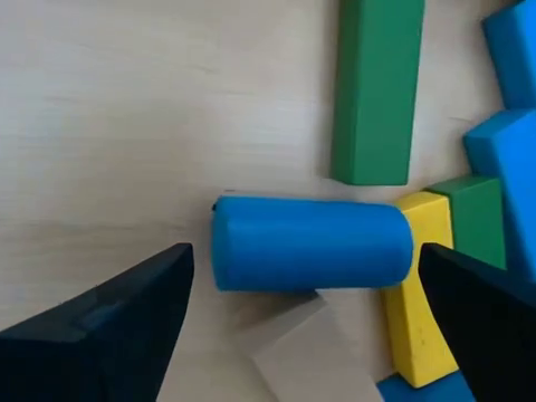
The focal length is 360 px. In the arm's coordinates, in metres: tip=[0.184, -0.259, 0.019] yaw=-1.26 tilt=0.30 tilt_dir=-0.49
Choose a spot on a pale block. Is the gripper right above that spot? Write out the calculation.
Pale block: pixel (293, 345)
Spot straight below the gripper: (309, 259)
Error right in the picture ~ -0.004 m
Error up in the picture ~ -0.029 m
Picture right, in the arm's axes = (cos(yaw), sin(yaw)) = (cos(-1.26), sin(-1.26)) = (0.306, -0.952)
Picture up, in the arm's axes = (-sin(yaw), cos(yaw)) = (0.952, 0.306)
Move = error right * picture right + error up * picture up = -0.004 * (0.306, -0.952) + (-0.029) * (0.952, 0.306) = (-0.029, -0.005) m
New position = tip + move = (0.184, -0.259) + (-0.029, -0.005) = (0.155, -0.264) m
Distance to move = sqrt((-0.029)**2 + (-0.005)**2) = 0.029 m
Lined up (within 0.02 m)? 0.029 >= 0.02, so no
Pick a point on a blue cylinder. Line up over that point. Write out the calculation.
Blue cylinder: pixel (312, 245)
Spot straight below the gripper: (309, 259)
Error right in the picture ~ 0.001 m
Error up in the picture ~ 0.005 m
Picture right, in the arm's axes = (cos(yaw), sin(yaw)) = (cos(-1.26), sin(-1.26)) = (0.306, -0.952)
Picture up, in the arm's axes = (-sin(yaw), cos(yaw)) = (0.952, 0.306)
Move = error right * picture right + error up * picture up = 0.001 * (0.306, -0.952) + 0.005 * (0.952, 0.306) = (0.005, 0.001) m
New position = tip + move = (0.184, -0.259) + (0.005, 0.001) = (0.189, -0.258) m
Distance to move = sqrt(0.005**2 + 0.001**2) = 0.005 m
Lined up before the move (within 0.02 m)? 0.005 < 0.02, so yes
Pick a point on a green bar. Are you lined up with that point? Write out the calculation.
Green bar: pixel (375, 89)
Spot straight below the gripper: (309, 259)
Error right in the picture ~ 0.026 m
Error up in the picture ~ 0.052 m
Picture right, in the arm's axes = (cos(yaw), sin(yaw)) = (cos(-1.26), sin(-1.26)) = (0.306, -0.952)
Picture up, in the arm's axes = (-sin(yaw), cos(yaw)) = (0.952, 0.306)
Move = error right * picture right + error up * picture up = 0.026 * (0.306, -0.952) + 0.052 * (0.952, 0.306) = (0.057, -0.009) m
New position = tip + move = (0.184, -0.259) + (0.057, -0.009) = (0.241, -0.268) m
Distance to move = sqrt(0.057**2 + (-0.009)**2) = 0.058 m
Lined up (within 0.02 m)? 0.058 >= 0.02, so no
